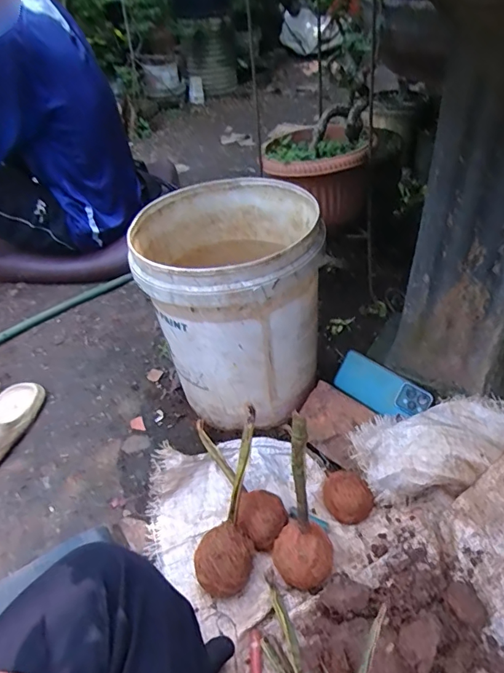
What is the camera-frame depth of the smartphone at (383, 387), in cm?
82.1
